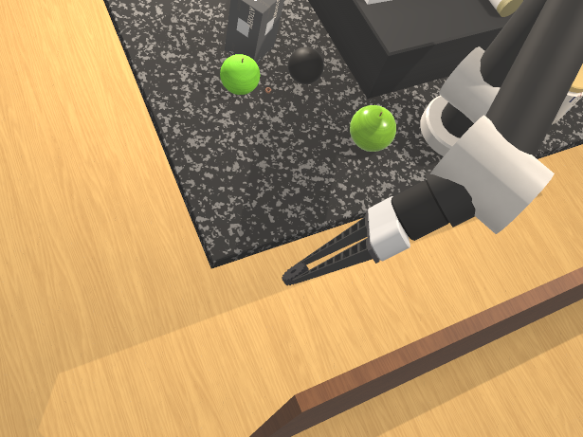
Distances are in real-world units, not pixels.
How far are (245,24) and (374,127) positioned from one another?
11.28 inches

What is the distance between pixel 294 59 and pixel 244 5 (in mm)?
129

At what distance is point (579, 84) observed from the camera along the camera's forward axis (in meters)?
1.06

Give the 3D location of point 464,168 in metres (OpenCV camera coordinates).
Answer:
(0.207, -0.060, 0.687)

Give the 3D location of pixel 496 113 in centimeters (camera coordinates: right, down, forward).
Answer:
(25.5, -13.1, 71.2)

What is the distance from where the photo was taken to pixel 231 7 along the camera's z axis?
98.9 centimetres

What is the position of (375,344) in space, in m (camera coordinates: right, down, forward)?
(0.226, 0.338, 1.546)

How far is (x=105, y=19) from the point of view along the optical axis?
186.1 centimetres

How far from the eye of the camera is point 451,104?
1017mm

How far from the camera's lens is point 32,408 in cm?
133.1

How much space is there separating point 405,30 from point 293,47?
9.93 inches

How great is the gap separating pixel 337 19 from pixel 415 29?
0.20m

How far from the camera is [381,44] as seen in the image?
1003mm

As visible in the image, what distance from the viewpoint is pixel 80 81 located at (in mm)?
1740

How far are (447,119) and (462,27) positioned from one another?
312 millimetres

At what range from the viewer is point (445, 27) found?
48.16 inches

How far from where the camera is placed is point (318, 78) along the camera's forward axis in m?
1.06
